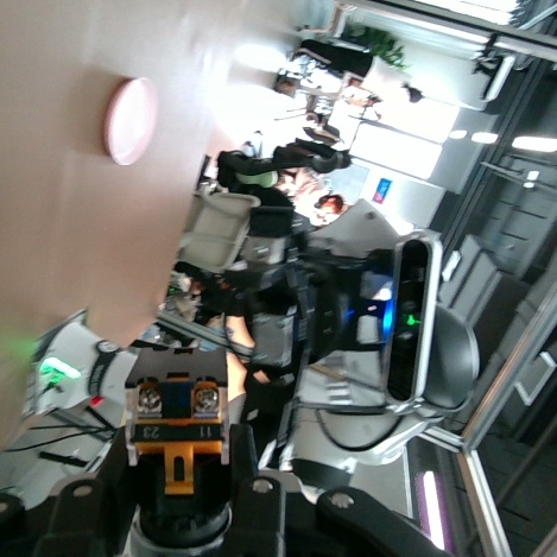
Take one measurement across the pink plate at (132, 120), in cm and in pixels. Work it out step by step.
Physical size ≈ 18.0 cm
Edge pixels: (122, 164), (139, 78)
Size in the image = √((139 − 122)² + (164 − 78)²) = 88 px
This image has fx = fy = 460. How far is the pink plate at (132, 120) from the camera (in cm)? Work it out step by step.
Depth = focal length × physical size ÷ size in the image = 460 × 18.0 ÷ 88 = 94.1 cm
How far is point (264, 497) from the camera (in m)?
0.112
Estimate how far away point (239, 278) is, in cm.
26.7
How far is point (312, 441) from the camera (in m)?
0.718
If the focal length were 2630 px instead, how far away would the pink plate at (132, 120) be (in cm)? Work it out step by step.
Depth = focal length × physical size ÷ size in the image = 2630 × 18.0 ÷ 88 = 538.0 cm
